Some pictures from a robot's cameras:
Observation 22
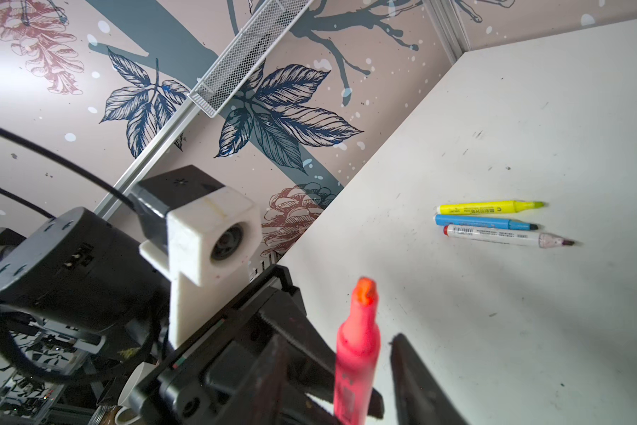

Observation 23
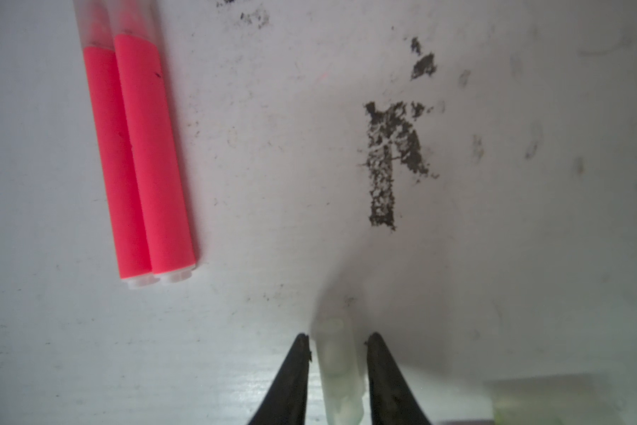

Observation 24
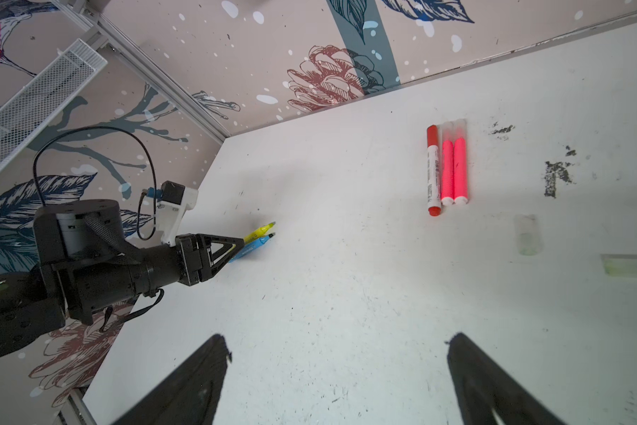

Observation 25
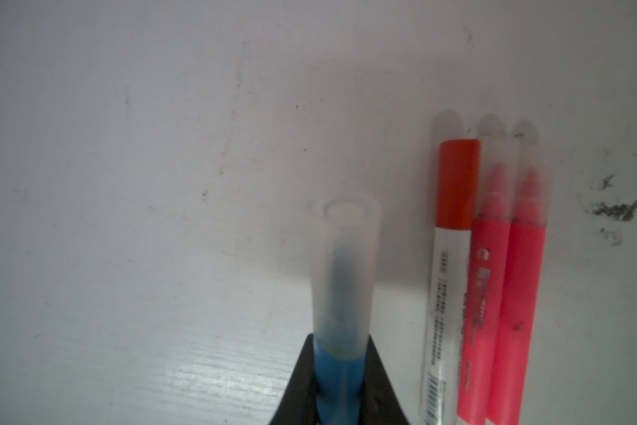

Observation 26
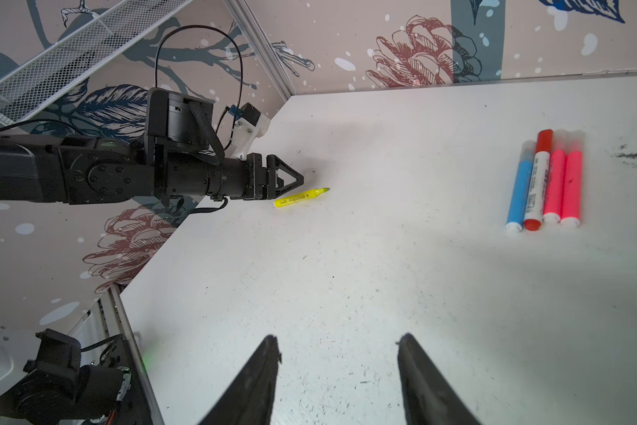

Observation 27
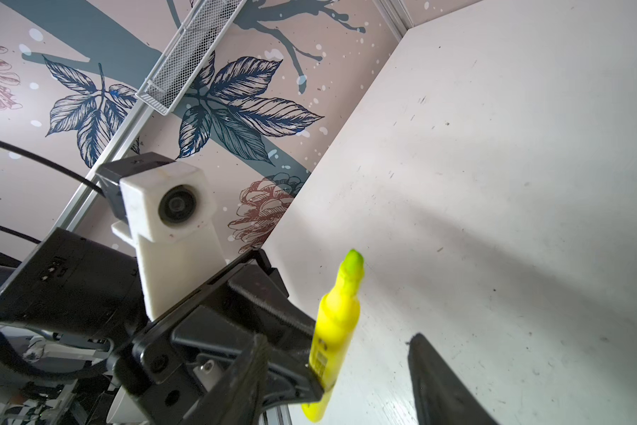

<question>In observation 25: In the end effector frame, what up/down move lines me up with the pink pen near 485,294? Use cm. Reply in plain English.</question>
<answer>Just 0.4 centimetres up.</answer>
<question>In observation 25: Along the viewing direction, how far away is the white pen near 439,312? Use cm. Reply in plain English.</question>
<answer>Approximately 11.3 centimetres.</answer>
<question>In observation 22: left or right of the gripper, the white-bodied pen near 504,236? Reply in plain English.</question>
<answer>Hmm, right.</answer>
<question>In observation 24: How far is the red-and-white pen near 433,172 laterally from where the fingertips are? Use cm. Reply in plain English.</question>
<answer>Best guess: 13.5 centimetres to the right.</answer>
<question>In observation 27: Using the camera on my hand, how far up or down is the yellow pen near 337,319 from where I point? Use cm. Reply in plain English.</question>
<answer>Estimate: 1.7 centimetres up.</answer>
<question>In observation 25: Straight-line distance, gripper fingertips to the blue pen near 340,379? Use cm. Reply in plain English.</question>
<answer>About 2.4 centimetres from the blue pen near 340,379.</answer>
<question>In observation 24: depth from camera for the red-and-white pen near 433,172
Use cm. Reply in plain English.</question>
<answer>About 33.4 centimetres from the camera.</answer>
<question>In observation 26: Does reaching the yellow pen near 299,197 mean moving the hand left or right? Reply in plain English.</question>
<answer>From what I can see, left.</answer>
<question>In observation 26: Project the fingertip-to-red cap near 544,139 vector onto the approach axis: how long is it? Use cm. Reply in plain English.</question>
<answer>Approx. 25.6 centimetres.</answer>
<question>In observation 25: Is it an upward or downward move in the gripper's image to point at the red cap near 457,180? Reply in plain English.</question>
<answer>Go up.</answer>
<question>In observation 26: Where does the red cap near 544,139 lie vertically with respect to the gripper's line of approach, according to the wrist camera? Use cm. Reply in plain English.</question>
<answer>2.2 centimetres up in the wrist view.</answer>
